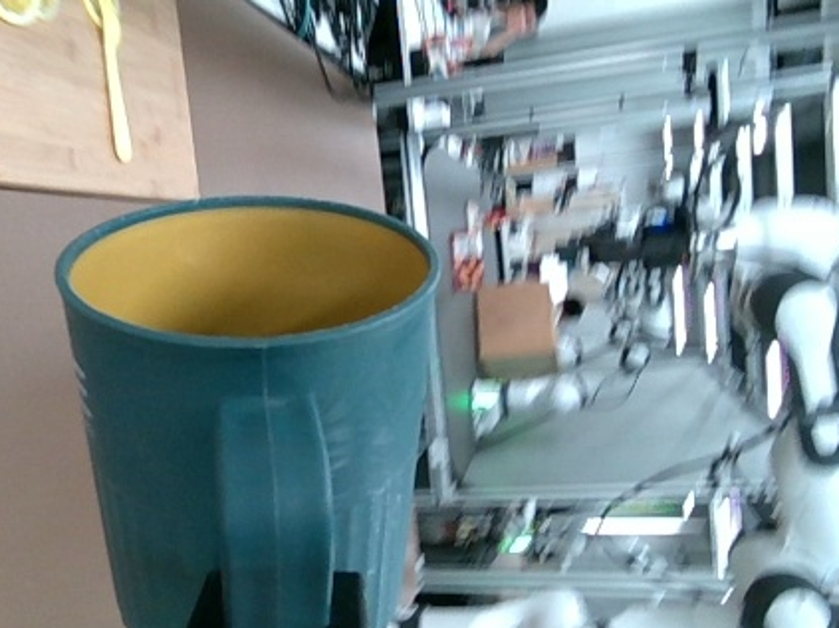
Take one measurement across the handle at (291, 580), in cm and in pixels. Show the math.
Real span ≈ 1.7 cm
Edges: (226, 584), (331, 579)
Span in the image = √((331 − 226)² + (584 − 579)²) = 105 px
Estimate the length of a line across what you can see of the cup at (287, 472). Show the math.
Real span ≈ 6.7 cm
Edges: (102, 507), (417, 448)
Span in the image = √((417 − 102)² + (507 − 448)²) = 320 px
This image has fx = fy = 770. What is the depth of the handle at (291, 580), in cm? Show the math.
Distance = focal length × real span ÷ span in the image = 770 × 1.7 ÷ 105 = 12.5 cm
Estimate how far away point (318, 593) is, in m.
0.124
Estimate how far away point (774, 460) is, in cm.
97.3
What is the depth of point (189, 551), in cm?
14.8
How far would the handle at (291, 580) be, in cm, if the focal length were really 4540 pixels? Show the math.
Distance = focal length × real span ÷ span in the image = 4540 × 1.7 ÷ 105 = 73.5 cm
